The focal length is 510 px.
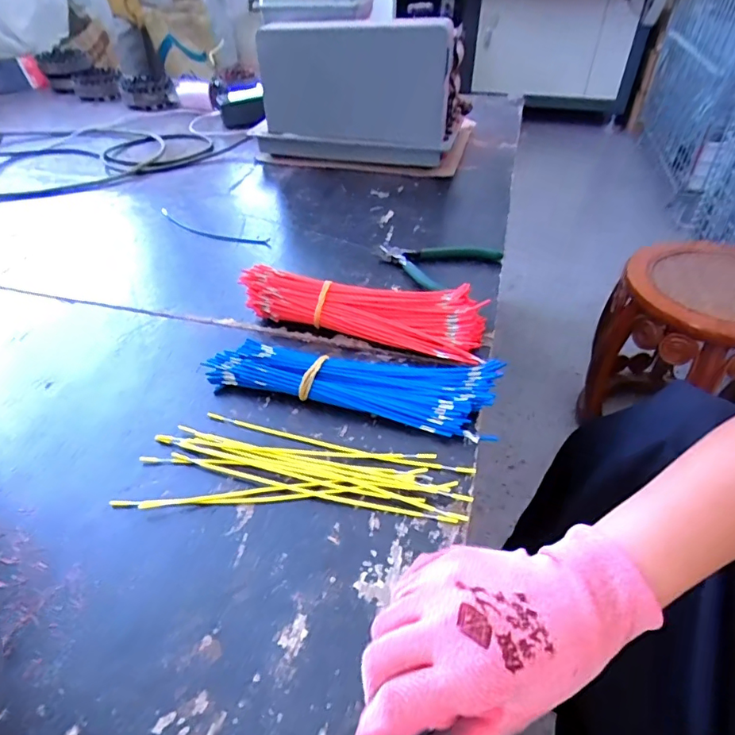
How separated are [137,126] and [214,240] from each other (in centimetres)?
51.3

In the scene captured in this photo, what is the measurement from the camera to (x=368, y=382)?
446mm

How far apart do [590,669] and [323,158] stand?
0.81 meters

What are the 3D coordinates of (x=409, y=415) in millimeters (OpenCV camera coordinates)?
(35, 40, 427)

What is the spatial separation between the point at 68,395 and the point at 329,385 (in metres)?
0.24

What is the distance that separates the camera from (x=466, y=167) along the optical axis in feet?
2.72

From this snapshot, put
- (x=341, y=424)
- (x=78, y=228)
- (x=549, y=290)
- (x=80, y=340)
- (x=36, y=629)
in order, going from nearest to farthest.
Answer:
1. (x=36, y=629)
2. (x=341, y=424)
3. (x=80, y=340)
4. (x=78, y=228)
5. (x=549, y=290)

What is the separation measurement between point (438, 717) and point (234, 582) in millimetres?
176

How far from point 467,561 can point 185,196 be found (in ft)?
2.39

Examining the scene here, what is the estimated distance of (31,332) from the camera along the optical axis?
536 millimetres

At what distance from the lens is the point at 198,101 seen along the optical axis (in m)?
1.08

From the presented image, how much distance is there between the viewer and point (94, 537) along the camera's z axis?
1.199 ft

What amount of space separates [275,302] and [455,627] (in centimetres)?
37.5

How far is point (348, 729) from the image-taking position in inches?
10.75

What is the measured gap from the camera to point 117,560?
1.157 feet

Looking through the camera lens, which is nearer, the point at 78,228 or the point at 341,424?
the point at 341,424

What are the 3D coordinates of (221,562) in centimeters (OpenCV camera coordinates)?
(-10.0, 13.4, 34.9)

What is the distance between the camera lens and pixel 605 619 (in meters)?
0.23

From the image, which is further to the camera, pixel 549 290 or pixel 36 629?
pixel 549 290

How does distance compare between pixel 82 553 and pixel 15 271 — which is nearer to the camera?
pixel 82 553

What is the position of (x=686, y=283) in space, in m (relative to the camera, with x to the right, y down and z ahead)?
(0.556, -0.146, 0.886)

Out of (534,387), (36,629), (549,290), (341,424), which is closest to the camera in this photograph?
(36,629)

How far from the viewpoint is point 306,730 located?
27.4cm
